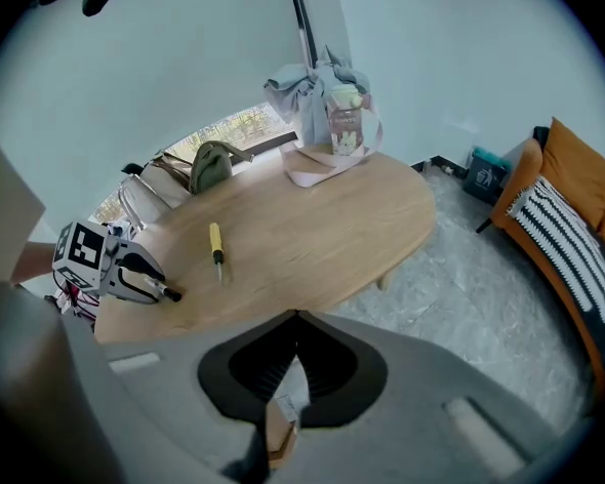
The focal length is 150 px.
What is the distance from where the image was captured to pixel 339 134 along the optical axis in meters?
0.323

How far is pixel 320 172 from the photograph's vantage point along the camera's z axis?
359mm

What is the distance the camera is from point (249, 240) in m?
0.268

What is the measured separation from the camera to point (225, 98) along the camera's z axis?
0.471 meters

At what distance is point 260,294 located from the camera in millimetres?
202

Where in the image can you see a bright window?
[237,129]

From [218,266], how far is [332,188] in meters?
0.264

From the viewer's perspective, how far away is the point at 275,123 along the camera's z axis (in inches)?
29.73

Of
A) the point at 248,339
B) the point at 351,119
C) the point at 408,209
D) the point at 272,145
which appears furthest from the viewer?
the point at 272,145

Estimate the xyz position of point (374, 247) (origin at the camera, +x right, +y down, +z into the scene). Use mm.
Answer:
(102, 9, 209)

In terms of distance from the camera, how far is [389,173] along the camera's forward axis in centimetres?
30.7

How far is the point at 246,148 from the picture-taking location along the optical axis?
0.703 m

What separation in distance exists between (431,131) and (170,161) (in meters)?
1.548

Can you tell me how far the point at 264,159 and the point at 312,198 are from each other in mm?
525

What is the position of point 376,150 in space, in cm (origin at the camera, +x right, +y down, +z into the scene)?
(17.4, -21.1, 30.7)

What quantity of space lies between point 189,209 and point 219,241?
26.0 cm

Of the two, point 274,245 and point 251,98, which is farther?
point 251,98
